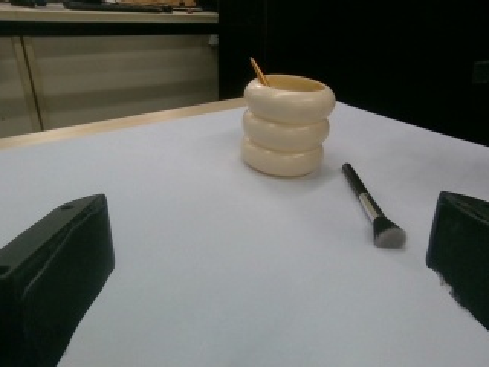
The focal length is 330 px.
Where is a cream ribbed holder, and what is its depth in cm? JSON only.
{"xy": [284, 121], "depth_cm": 34.7}
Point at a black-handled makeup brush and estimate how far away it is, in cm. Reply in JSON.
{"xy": [390, 236], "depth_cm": 28.0}
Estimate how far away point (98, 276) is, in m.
0.08
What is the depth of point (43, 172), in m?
0.35
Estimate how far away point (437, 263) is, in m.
0.09
